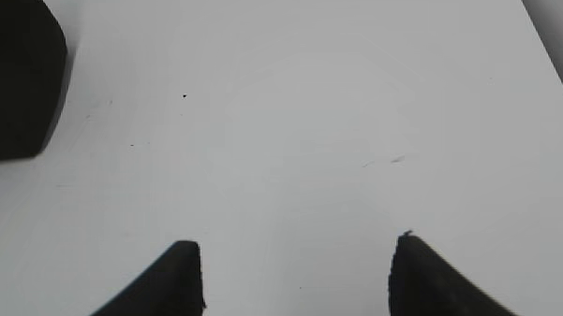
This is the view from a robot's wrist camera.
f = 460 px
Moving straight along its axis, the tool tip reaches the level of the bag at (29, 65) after 32 cm.
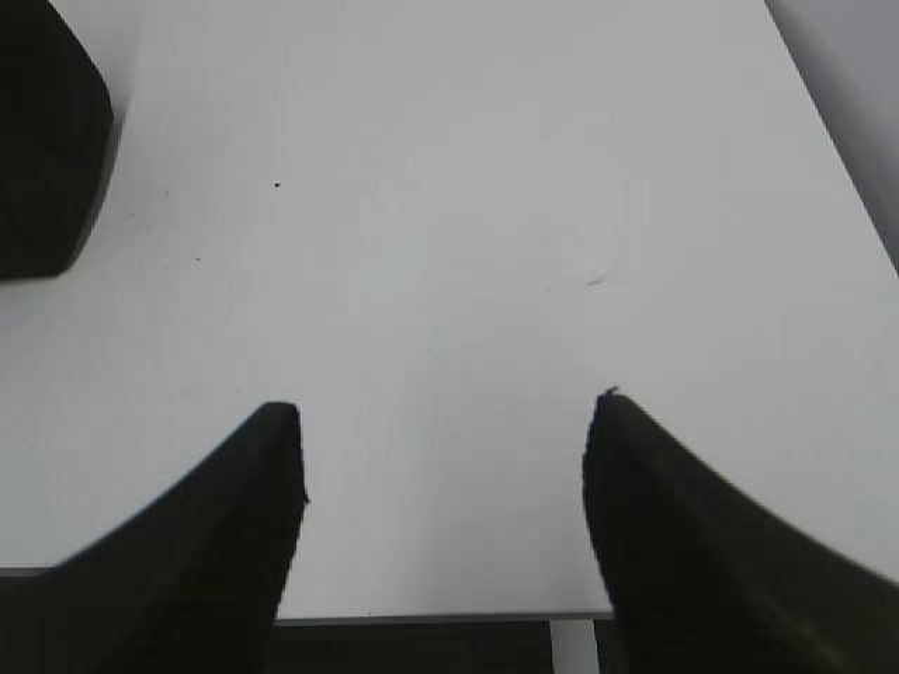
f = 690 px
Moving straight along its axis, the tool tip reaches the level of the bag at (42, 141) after 31 cm.
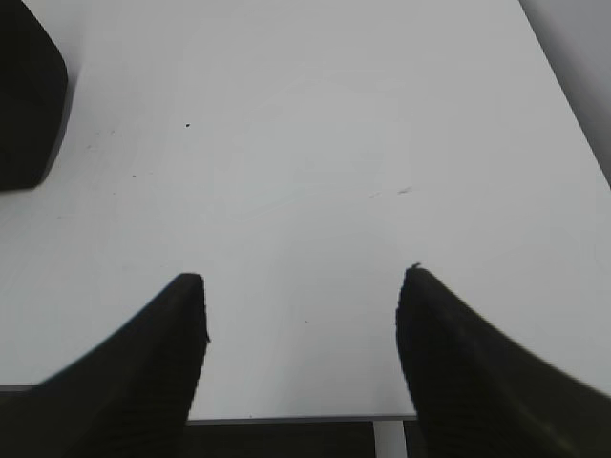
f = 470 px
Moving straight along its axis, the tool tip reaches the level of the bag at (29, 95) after 31 cm.
